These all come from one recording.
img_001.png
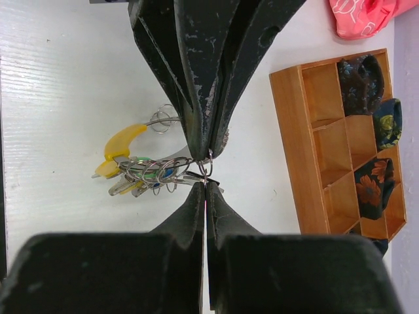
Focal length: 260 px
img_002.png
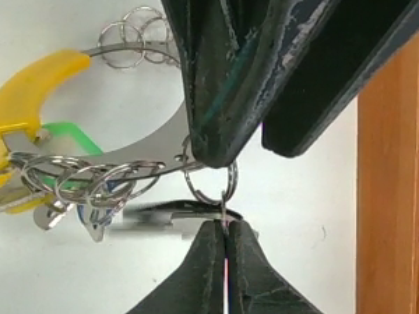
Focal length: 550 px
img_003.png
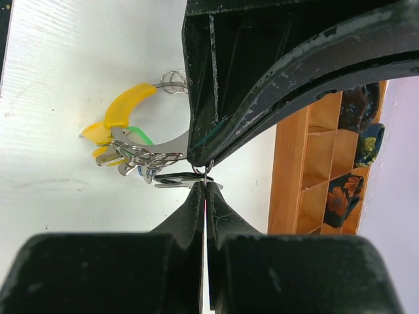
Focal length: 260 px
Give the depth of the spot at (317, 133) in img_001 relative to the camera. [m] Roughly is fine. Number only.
0.41
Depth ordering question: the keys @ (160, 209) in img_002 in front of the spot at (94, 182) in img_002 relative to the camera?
No.
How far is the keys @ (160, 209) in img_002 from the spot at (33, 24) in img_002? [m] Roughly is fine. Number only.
0.11
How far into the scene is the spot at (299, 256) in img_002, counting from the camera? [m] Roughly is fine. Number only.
0.36
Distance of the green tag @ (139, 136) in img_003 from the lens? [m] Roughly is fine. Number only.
0.23
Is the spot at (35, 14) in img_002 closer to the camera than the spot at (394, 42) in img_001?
Yes.
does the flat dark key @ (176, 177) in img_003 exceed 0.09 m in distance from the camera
Yes.
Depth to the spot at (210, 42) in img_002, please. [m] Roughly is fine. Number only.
0.12
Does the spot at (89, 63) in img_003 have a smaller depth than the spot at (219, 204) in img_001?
No.
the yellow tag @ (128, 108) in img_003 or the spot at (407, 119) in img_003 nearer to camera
yellow tag @ (128, 108) in img_003
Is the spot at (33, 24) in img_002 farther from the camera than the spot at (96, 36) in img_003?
Yes.
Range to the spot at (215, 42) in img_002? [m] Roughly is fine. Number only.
0.12
